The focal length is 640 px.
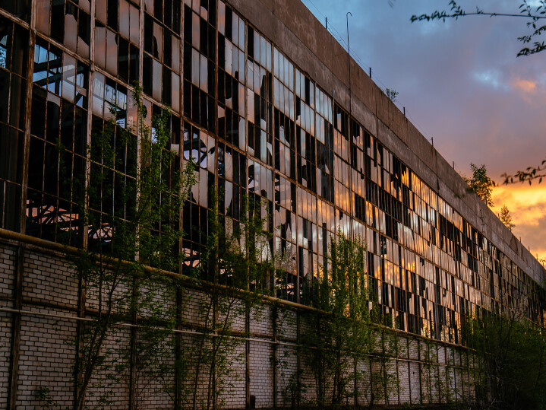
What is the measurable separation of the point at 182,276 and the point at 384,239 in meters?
16.5

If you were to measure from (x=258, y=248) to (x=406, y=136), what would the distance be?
19.4 metres

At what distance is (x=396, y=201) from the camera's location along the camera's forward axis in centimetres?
3198

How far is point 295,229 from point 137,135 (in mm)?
8424

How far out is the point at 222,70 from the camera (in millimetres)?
19108

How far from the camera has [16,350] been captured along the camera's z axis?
11.2 metres

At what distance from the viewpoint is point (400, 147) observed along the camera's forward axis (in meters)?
33.5

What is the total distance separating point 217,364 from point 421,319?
19.4m

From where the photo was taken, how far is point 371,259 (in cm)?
2795

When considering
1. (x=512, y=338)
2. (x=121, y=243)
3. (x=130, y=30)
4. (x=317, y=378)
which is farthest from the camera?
(x=512, y=338)

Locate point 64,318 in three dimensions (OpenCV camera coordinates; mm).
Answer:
(-3924, 2145, 12210)

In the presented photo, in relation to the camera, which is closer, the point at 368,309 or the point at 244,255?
the point at 244,255

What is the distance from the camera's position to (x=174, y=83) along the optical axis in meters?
16.8

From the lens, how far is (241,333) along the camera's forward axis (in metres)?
17.9

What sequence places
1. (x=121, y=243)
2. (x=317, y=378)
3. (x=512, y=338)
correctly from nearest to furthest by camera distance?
(x=121, y=243)
(x=317, y=378)
(x=512, y=338)

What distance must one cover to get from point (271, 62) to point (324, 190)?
541 cm

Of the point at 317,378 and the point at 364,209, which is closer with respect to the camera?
the point at 317,378

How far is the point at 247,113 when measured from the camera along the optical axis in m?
20.1

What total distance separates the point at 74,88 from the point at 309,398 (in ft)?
40.4

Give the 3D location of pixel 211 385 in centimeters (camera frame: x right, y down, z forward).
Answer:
(-148, 436, 1538)

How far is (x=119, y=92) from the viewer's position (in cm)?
1488

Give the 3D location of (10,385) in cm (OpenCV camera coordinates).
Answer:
(-447, 307, 1098)
